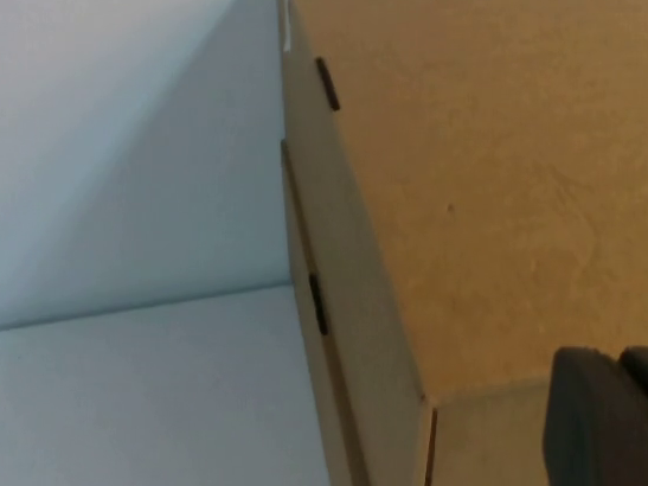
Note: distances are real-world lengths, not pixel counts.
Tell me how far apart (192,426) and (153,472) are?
1.70 inches

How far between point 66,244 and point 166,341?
110mm

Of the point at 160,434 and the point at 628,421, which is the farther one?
the point at 160,434

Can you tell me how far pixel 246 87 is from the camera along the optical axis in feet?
1.704

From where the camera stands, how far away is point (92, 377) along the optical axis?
566mm

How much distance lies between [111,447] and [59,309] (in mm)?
148

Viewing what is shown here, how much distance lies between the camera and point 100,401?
0.550 meters

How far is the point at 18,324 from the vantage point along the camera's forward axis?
61.5 cm

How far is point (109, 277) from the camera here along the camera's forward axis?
0.603 m

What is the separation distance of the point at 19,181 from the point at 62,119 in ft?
0.204

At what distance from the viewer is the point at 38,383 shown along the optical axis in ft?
1.851

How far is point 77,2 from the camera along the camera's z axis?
45.8 cm

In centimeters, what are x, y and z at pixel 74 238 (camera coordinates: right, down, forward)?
(-19.7, -0.3, 57.2)

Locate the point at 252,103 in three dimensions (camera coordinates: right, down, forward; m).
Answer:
(-0.052, -0.102, 0.529)

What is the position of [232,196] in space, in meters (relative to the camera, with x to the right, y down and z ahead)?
(-0.073, -0.038, 0.577)

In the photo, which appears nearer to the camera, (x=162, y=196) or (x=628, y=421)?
(x=628, y=421)

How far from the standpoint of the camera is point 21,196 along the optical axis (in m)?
0.538

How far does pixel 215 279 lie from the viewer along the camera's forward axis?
628 millimetres

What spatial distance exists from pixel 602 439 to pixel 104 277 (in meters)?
0.561

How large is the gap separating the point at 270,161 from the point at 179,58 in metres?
0.108
